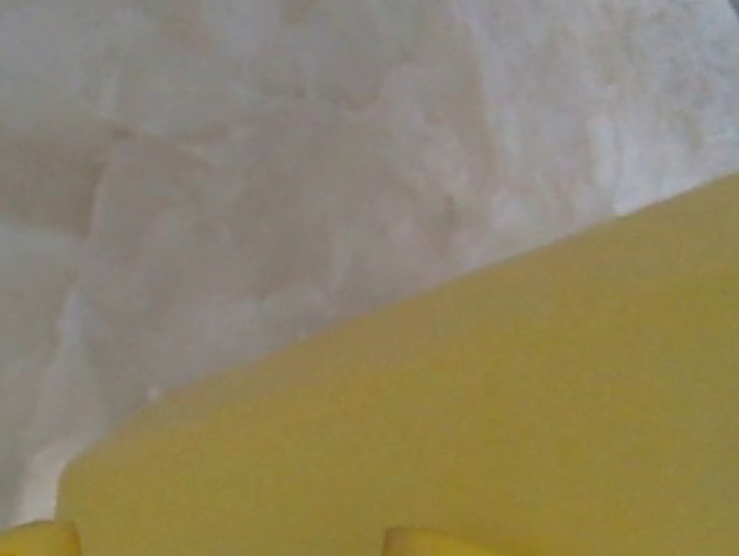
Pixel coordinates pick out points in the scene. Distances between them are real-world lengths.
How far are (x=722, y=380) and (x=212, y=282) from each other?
0.14 m

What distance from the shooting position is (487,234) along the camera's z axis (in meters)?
0.31

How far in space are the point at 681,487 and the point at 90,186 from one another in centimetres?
13.9

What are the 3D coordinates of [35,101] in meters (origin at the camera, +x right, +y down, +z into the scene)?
(-0.074, -0.039, 0.180)

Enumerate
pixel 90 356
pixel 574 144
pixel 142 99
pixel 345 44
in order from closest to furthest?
pixel 90 356, pixel 142 99, pixel 345 44, pixel 574 144

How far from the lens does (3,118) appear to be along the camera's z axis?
173mm

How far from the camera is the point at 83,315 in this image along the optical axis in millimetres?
179

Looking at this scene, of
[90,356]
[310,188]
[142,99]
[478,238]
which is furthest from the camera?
[478,238]

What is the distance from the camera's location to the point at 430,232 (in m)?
0.28

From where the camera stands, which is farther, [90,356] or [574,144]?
[574,144]

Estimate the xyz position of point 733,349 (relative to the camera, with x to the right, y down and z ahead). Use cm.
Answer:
(3.6, 0.7, 9.3)

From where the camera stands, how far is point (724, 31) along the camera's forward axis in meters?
0.57

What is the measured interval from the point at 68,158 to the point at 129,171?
1.6 centimetres

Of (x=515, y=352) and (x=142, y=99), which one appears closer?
(x=515, y=352)

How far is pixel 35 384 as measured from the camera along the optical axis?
16.6cm

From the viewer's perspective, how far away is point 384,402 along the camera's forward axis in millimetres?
104

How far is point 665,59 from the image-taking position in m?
0.48

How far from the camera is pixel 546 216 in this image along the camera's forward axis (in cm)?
34.2

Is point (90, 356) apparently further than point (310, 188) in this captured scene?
No

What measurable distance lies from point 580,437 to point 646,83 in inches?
15.32

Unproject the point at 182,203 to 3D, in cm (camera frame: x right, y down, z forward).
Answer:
(-4.6, -1.8, 20.6)

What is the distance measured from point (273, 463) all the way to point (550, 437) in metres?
0.03

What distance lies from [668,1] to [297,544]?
47.4 cm
